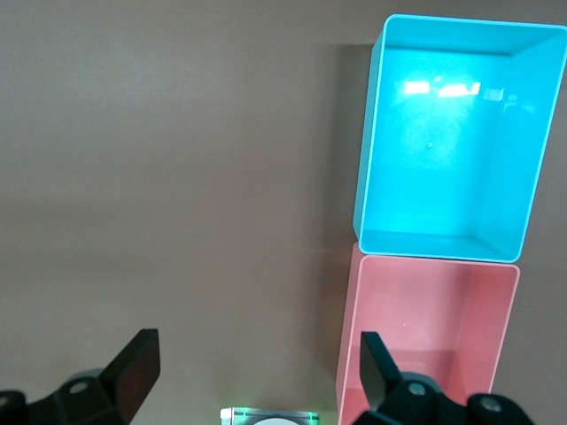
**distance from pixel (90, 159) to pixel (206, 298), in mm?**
311 mm

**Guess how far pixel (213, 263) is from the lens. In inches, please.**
24.0 in

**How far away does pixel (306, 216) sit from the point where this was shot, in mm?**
591 mm

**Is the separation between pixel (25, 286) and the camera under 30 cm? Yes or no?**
no

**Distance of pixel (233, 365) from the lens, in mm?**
656 mm

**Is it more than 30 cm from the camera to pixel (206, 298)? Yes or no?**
yes

